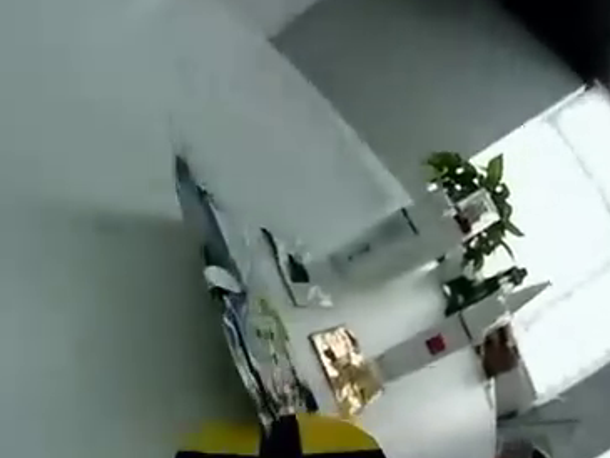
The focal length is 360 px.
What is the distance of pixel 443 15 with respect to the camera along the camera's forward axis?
8.405 ft

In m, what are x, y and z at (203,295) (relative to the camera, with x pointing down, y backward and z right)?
(0.028, -0.147, -0.044)

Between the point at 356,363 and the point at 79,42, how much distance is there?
0.283m

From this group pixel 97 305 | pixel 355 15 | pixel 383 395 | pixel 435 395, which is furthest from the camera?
pixel 355 15

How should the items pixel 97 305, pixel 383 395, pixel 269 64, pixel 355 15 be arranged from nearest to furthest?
1. pixel 97 305
2. pixel 383 395
3. pixel 269 64
4. pixel 355 15

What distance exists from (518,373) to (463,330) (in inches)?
82.88

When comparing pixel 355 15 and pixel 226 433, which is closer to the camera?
pixel 226 433

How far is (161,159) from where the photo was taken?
174 mm

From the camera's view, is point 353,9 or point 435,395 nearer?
point 435,395

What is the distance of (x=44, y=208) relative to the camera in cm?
9.8

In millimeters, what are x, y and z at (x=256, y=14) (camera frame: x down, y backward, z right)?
(-1692, -2392, -339)

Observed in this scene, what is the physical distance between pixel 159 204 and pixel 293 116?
1.292ft

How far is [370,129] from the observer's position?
270.1cm

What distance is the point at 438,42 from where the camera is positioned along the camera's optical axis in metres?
2.544

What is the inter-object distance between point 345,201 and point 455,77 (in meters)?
2.536

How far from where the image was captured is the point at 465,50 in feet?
7.924

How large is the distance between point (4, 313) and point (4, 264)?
1.6 centimetres

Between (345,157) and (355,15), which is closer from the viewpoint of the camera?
(345,157)

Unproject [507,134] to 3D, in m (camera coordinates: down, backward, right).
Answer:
(-0.678, -2.144, 1.433)

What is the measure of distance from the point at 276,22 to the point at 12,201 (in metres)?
2.956

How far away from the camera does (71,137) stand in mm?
124

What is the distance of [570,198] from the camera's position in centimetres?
183.8

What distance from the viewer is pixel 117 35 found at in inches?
7.95
